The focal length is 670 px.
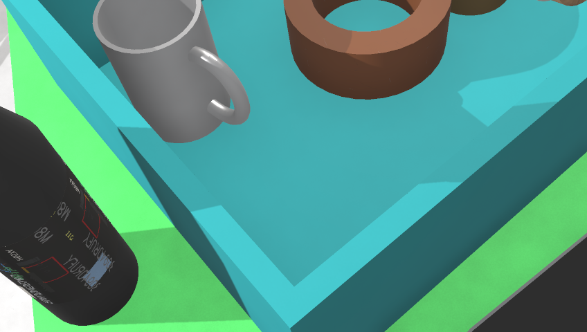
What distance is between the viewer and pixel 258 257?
28.6 centimetres

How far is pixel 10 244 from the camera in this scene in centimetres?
30.7

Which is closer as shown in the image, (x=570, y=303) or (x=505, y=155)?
(x=505, y=155)

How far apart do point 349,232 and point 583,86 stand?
0.162m

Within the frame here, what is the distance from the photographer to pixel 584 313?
37.0cm

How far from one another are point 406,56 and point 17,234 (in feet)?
0.848

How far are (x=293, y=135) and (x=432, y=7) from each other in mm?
125

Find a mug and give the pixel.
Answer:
(170, 66)

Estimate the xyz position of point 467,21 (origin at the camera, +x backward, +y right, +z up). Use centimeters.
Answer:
(-49.3, 12.8, 10.6)

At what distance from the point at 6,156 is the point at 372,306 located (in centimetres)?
18.2

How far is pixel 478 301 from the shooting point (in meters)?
0.388

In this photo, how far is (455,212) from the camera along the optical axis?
1.045ft

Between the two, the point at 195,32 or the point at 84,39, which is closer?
the point at 195,32

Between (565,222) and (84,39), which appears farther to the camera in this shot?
(84,39)

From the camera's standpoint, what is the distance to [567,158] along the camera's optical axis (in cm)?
40.3

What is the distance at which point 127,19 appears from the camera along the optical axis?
0.433m

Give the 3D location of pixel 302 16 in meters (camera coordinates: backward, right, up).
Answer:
(-0.448, 0.006, 0.100)

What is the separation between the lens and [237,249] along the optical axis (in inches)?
11.36
